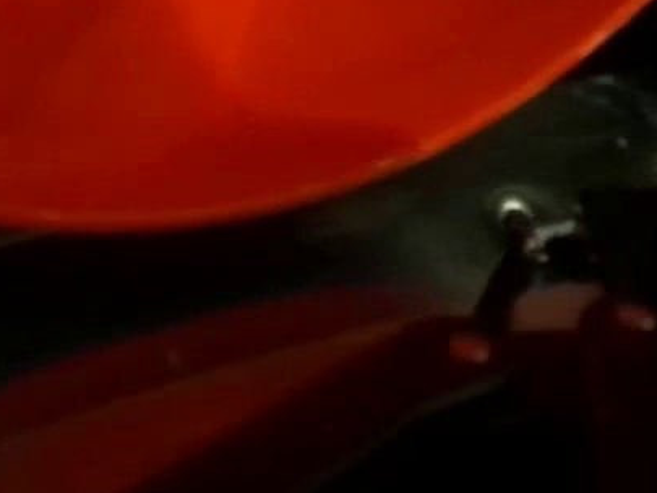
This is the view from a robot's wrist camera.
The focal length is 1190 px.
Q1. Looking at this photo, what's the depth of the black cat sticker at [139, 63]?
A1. Not in this picture

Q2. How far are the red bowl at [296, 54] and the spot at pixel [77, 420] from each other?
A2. Around 56 mm

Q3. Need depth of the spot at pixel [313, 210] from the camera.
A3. Around 181 mm

